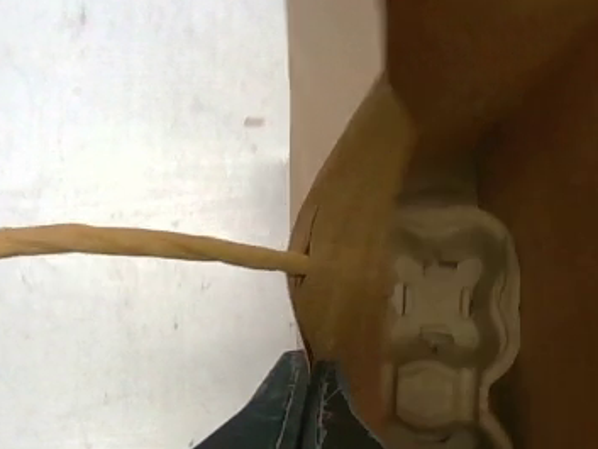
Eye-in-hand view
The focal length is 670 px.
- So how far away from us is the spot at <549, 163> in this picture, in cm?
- approximately 27.1 centimetres
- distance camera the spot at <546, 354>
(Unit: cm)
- approximately 27.5 centimetres
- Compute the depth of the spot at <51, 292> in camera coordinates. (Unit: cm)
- approximately 42.1 centimetres
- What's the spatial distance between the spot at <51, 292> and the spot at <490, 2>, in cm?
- approximately 31.8 centimetres
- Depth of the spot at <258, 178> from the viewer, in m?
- approximately 0.435 metres
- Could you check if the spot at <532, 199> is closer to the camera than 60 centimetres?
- yes
